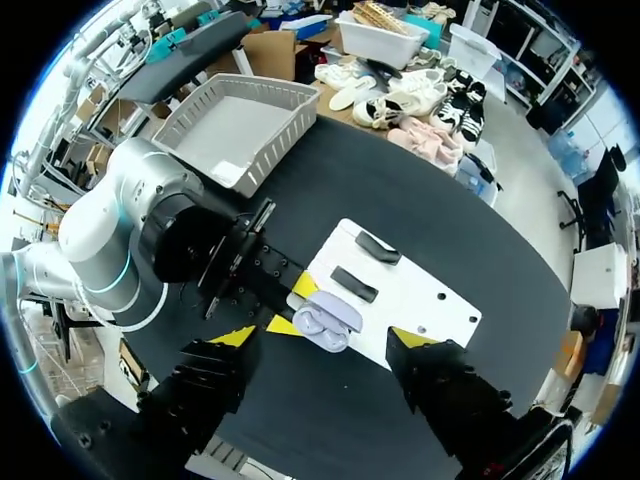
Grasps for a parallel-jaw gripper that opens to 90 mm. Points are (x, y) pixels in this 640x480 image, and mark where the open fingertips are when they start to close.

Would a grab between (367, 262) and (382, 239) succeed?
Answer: Yes

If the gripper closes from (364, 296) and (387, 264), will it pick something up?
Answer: No

